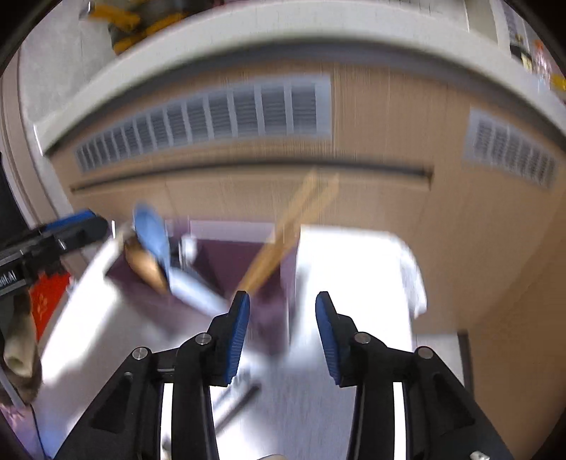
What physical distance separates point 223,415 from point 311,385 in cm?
9.4

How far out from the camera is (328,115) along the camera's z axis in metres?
0.23

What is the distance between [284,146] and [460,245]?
1.180 feet

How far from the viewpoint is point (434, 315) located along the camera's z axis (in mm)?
479

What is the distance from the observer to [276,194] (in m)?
0.33

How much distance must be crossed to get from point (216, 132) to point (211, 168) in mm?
68

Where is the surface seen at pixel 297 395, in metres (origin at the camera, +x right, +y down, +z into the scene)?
(0.015, 0.150, 0.172)

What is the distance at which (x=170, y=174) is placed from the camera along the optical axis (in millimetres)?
342

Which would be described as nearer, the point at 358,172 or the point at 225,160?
the point at 358,172

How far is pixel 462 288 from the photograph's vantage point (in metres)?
0.38

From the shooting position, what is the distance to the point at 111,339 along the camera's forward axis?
0.21 meters

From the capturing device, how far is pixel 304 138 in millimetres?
259

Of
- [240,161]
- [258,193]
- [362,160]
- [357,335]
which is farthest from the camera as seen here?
[258,193]

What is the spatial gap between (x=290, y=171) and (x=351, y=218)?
119mm

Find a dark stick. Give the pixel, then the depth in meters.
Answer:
(237, 406), 0.164 meters

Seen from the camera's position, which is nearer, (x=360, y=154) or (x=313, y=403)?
(x=313, y=403)

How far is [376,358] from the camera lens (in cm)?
6.2

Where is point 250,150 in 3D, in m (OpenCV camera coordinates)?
(-0.043, -0.125, 0.284)
